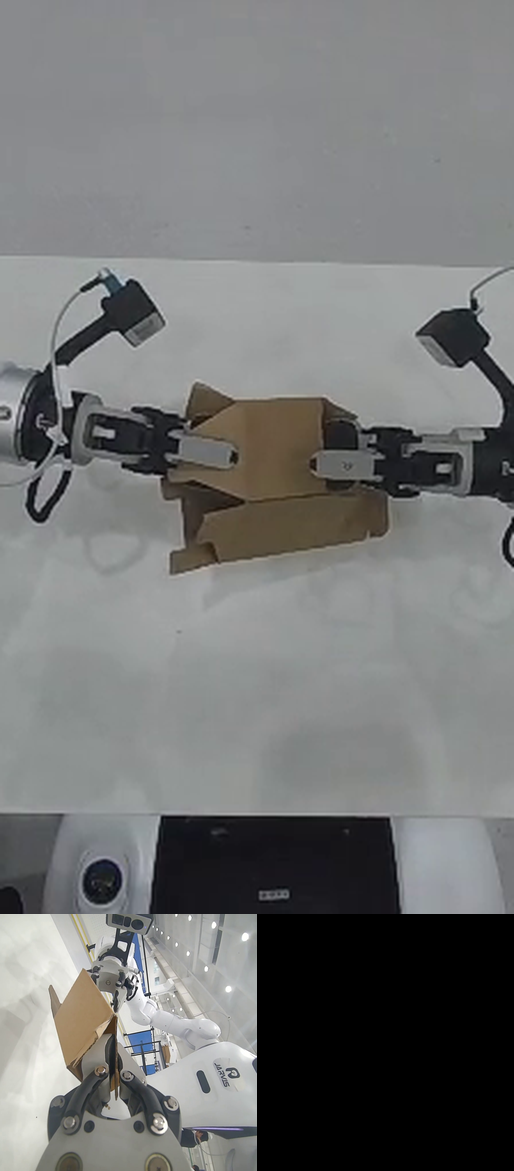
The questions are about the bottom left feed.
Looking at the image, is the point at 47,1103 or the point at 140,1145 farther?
the point at 47,1103

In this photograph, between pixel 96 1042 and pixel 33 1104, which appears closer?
pixel 96 1042

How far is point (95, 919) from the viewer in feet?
6.70

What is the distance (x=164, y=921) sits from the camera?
5441 mm

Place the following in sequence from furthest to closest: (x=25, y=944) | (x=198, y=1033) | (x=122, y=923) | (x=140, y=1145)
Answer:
(x=198, y=1033)
(x=25, y=944)
(x=122, y=923)
(x=140, y=1145)

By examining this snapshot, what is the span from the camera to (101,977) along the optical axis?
0.20m

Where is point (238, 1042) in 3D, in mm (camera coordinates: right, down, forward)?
(3498, 3, 3869)

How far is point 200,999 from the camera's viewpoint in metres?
5.00

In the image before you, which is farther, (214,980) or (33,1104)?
(214,980)

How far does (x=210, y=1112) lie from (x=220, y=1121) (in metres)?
0.03

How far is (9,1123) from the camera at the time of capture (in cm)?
16.0

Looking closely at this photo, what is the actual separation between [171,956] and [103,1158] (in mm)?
7455

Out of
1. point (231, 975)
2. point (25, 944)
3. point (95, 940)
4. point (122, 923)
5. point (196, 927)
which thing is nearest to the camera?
point (122, 923)

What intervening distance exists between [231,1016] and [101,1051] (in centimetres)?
512.2

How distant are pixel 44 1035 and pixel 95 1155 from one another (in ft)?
1.03

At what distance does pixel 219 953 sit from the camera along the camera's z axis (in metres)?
3.67

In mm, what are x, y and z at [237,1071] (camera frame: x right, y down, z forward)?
(305, 80, 335)

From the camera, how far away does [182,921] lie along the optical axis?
4.55m

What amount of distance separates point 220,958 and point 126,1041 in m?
3.99

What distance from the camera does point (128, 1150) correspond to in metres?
0.05

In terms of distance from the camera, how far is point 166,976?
19.537 feet

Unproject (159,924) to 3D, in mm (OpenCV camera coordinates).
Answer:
(1615, -5987, 5769)

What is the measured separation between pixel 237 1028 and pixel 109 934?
445.2 centimetres
